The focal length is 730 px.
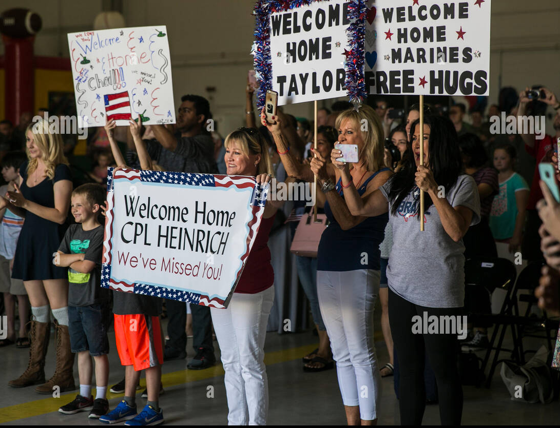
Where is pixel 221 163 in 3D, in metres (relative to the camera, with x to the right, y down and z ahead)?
(-0.61, -0.54, 7.73)

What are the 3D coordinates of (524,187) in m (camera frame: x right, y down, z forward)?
(2.23, -0.24, 6.64)

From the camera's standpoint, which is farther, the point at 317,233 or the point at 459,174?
the point at 317,233

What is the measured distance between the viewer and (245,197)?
3715mm

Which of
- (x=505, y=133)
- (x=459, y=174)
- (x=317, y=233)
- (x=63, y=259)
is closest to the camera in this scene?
(x=459, y=174)

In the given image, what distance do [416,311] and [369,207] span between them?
60 cm

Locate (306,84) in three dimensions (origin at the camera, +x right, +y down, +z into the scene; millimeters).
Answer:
(151, -749, 4228)

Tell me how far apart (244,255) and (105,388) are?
1532 mm

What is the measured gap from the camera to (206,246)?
151 inches

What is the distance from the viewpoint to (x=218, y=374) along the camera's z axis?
5462 millimetres

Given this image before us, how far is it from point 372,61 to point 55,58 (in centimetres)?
1097

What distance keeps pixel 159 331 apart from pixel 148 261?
0.64 meters

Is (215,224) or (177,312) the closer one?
(215,224)

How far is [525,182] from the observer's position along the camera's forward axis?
22.1ft

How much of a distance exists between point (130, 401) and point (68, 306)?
773 mm

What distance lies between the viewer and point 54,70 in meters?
13.7

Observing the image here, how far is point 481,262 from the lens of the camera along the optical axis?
5.46 metres

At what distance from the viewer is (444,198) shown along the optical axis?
342 cm

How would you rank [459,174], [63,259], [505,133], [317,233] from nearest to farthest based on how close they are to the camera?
1. [459,174]
2. [63,259]
3. [317,233]
4. [505,133]

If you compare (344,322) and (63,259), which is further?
(63,259)

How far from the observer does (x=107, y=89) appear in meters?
4.89

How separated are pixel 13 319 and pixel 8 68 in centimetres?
779

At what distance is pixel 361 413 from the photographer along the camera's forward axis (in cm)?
378
